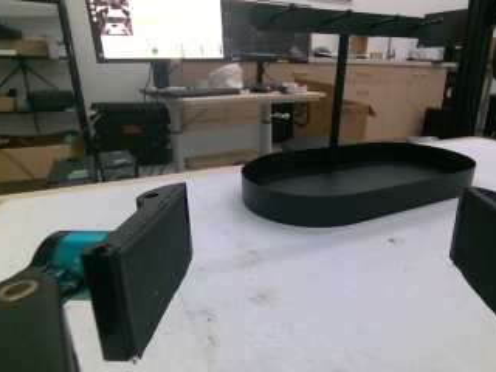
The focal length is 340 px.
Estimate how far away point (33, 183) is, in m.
2.004
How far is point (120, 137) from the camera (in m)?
2.251
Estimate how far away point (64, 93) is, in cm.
246.7
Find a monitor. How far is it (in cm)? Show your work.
Location: (144, 30)
Edge pixels: (91, 31), (220, 28)
Apparent size = √((220 − 91)² + (31 − 28)²) = 129 px
Actual size ≈ 51.4 cm
Distance from the camera = focal length × actual size ÷ apparent size = 340 × 51.4 ÷ 129 = 135.5 cm
